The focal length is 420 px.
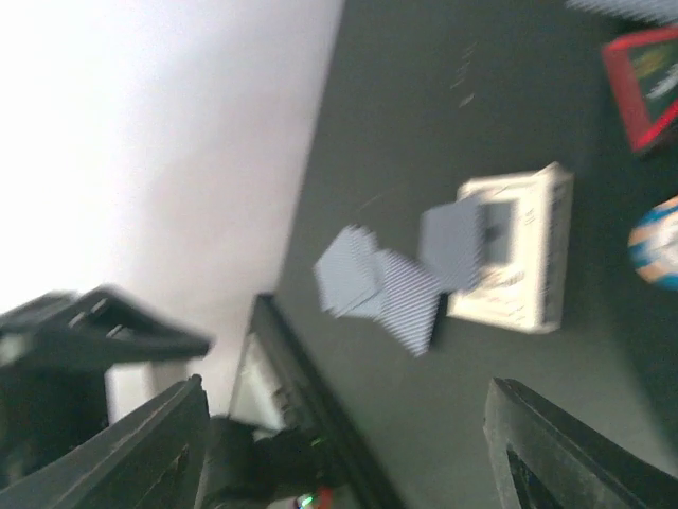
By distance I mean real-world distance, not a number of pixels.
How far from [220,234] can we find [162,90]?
0.706ft

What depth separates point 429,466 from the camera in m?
0.316

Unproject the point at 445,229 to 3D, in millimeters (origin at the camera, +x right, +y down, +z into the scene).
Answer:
(81, -19, 304)

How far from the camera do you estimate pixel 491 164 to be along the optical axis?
0.286 m

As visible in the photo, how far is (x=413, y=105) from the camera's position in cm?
36.8

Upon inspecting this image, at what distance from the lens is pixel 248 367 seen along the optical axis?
2.299 feet

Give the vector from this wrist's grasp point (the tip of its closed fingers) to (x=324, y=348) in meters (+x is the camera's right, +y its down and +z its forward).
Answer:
(-0.014, 0.074, 0.386)

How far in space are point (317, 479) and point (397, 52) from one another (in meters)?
0.431

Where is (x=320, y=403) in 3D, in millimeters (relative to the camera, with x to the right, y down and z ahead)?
(-16, 163, 457)

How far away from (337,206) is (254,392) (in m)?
0.357

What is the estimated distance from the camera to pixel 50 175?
0.515 m

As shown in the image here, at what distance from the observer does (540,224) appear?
0.230 meters

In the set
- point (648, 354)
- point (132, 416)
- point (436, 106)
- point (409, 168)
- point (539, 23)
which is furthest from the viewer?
point (409, 168)

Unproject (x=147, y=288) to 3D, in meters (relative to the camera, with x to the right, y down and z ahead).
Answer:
(-0.282, 0.050, 0.623)

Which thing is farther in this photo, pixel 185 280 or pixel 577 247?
pixel 185 280

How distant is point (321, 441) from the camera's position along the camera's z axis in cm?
43.7

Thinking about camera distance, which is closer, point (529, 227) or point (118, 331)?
point (118, 331)

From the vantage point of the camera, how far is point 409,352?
0.348 m

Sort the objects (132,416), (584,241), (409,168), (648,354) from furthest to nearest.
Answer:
(409,168) > (584,241) > (648,354) > (132,416)

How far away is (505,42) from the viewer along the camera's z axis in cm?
28.2

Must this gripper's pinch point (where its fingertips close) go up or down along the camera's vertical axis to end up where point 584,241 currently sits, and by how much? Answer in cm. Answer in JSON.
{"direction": "up", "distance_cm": 4.1}

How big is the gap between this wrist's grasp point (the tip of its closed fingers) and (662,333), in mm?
175

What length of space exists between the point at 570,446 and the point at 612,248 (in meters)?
0.188

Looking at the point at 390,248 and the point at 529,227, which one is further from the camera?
the point at 390,248

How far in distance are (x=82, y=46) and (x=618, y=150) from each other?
548 millimetres

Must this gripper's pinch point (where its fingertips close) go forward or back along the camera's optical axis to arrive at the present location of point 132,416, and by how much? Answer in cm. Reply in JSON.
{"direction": "back", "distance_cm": 2.3}

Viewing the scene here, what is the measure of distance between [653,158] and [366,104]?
0.294m
